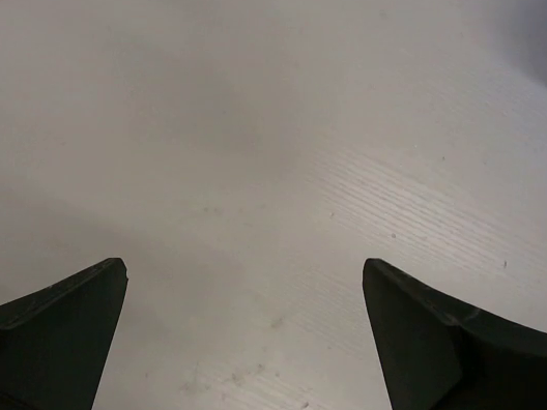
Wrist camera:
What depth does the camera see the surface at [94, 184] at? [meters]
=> 0.281m
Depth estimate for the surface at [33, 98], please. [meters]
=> 0.280m
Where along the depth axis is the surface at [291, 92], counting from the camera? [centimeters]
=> 29.6cm
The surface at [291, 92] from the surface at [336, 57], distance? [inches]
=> 1.7in
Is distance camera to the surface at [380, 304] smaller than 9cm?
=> no
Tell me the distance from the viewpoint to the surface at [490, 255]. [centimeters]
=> 30.4cm
